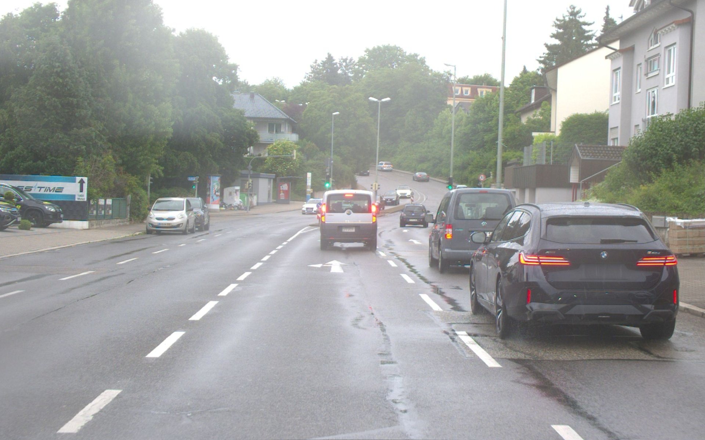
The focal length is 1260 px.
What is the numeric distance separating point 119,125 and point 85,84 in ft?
23.2

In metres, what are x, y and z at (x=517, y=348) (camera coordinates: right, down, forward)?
(1.67, 1.29, 12.72)

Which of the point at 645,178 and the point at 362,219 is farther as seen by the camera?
the point at 645,178

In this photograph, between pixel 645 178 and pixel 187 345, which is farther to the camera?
pixel 645 178

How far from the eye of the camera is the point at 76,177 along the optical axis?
175 feet

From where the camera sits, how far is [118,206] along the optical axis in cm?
5763

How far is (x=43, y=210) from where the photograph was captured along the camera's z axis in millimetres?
50703

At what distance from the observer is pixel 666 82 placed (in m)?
54.5

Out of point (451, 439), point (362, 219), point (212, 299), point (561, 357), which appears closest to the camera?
point (451, 439)

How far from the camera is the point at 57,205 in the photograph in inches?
1998

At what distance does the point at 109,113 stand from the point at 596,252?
4993 cm

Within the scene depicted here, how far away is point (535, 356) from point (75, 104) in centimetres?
4647

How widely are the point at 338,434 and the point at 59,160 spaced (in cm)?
4816

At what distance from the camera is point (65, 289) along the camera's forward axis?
20.4m

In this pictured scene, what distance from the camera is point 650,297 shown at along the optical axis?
12.6 m

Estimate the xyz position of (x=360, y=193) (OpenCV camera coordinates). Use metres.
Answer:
(0.23, -0.78, 37.85)

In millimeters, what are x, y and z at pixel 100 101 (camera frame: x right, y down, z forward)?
(-11814, -5530, 59000)

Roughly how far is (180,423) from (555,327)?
5.63 meters

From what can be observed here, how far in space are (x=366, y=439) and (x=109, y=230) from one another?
43.2 meters

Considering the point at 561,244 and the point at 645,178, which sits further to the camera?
the point at 645,178

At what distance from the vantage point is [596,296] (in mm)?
12567

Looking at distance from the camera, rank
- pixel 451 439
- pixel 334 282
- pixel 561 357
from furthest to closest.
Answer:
pixel 334 282
pixel 561 357
pixel 451 439

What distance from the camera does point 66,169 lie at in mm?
54490
